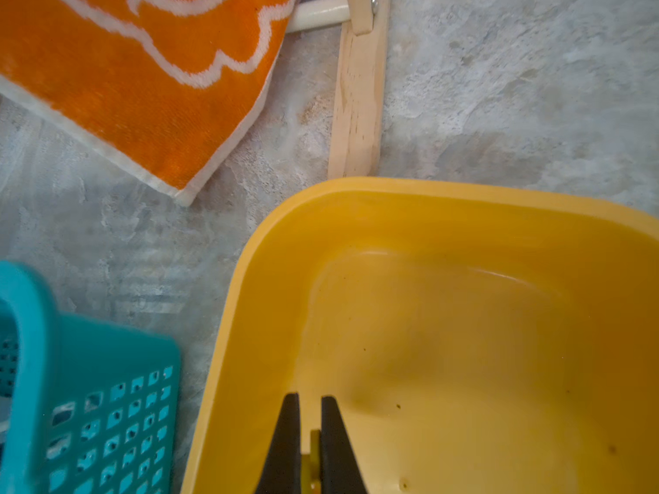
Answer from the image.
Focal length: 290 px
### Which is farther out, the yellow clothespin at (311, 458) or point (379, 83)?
Point (379, 83)

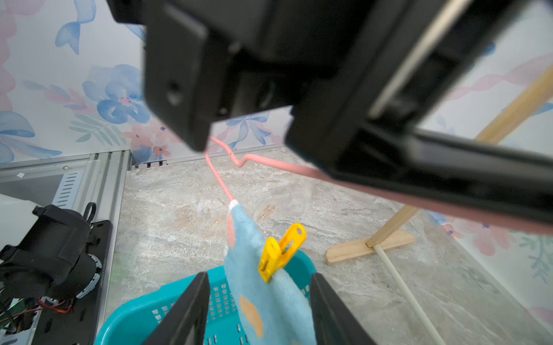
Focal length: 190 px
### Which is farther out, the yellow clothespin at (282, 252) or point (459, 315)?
Point (459, 315)

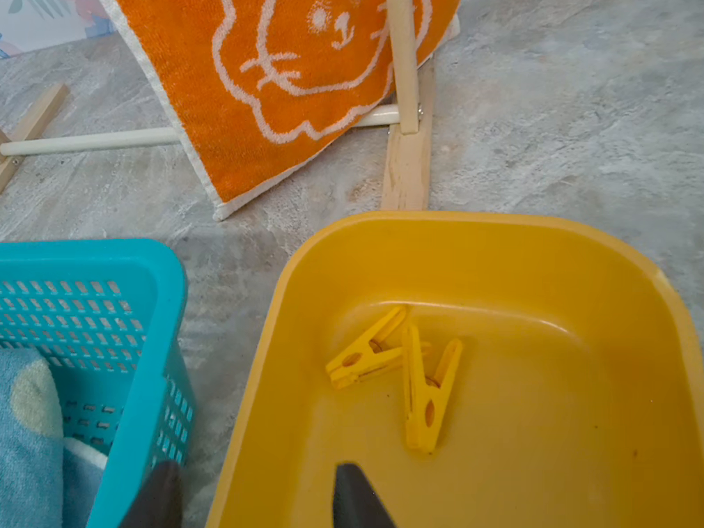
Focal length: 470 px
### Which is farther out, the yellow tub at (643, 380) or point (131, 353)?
Point (131, 353)

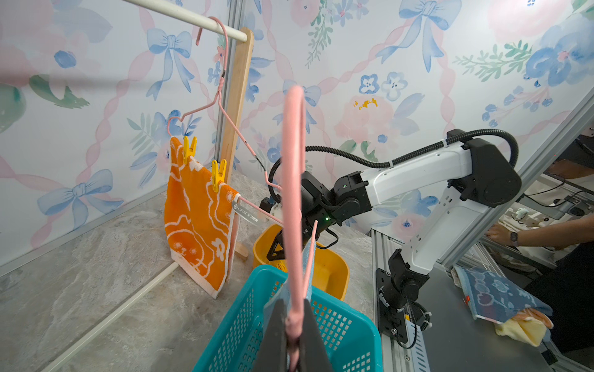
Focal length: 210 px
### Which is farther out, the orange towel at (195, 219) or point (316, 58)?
Point (316, 58)

